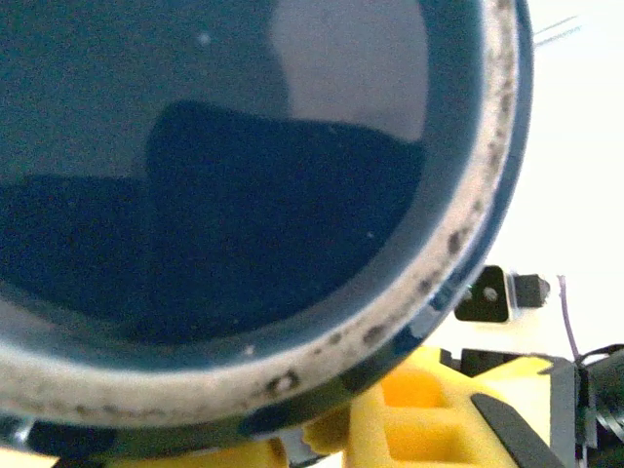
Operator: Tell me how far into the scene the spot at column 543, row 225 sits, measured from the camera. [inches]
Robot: 25.7 inches.
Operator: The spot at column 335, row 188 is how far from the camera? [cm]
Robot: 6.2 centimeters.
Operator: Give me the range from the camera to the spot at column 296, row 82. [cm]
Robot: 6.0 centimeters.
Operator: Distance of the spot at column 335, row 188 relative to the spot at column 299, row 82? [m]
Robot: 0.018 meters.
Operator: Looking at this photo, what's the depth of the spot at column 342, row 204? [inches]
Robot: 2.5 inches.
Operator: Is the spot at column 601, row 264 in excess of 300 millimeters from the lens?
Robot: Yes.
